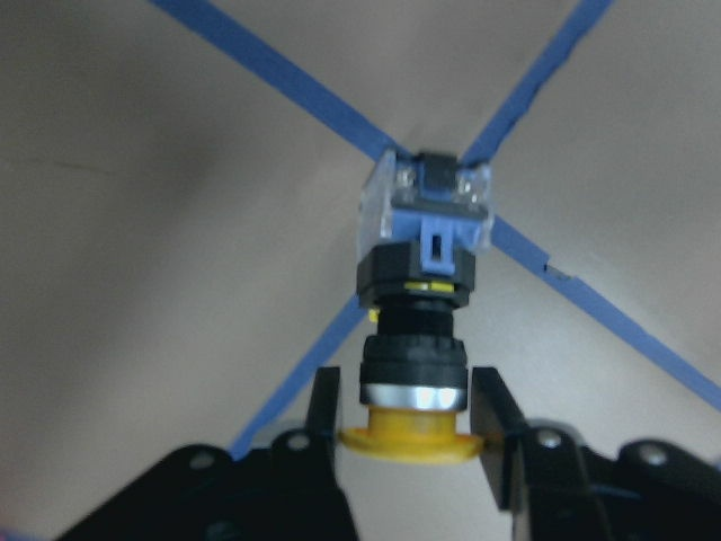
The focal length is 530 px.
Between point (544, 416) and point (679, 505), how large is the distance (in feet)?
0.470

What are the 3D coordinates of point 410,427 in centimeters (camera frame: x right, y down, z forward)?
(1.0, 3.8, 12.7)

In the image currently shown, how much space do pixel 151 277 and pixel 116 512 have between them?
109 millimetres

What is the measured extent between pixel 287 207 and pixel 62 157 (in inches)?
2.89

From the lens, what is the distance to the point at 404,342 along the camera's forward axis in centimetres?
13.0

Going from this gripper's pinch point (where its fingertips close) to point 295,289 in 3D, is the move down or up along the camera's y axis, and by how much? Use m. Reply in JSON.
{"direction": "up", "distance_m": 0.031}

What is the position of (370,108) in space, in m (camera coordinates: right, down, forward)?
(0.000, -0.054, 0.179)

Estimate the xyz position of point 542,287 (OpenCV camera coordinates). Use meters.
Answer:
(0.070, 0.008, 0.213)

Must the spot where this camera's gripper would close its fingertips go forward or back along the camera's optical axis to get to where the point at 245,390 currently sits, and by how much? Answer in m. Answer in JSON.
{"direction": "forward", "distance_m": 0.048}

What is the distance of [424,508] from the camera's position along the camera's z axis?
0.796 feet

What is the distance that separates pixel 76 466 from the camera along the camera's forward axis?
8.16 inches

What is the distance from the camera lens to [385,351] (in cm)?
13.0

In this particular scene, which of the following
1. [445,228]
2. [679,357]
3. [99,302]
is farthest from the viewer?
[679,357]

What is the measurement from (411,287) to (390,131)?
75mm

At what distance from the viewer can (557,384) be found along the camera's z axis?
22.4 centimetres

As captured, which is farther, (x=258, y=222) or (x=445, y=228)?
(x=258, y=222)

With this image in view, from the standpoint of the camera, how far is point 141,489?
0.316 feet

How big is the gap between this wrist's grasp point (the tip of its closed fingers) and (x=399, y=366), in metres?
0.035

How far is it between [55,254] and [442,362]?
0.137 metres

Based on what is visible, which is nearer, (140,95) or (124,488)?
(124,488)

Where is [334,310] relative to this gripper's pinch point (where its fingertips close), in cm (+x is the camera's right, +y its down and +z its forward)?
(-2.5, -2.3, 4.2)

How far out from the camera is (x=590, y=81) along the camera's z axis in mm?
188

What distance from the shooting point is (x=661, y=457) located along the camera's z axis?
0.334ft

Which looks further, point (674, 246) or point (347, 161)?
point (674, 246)

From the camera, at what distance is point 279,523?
0.262 ft

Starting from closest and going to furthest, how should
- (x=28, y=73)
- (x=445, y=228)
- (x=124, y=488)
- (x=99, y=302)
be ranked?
(x=124, y=488) < (x=445, y=228) < (x=28, y=73) < (x=99, y=302)

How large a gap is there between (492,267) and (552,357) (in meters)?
0.049
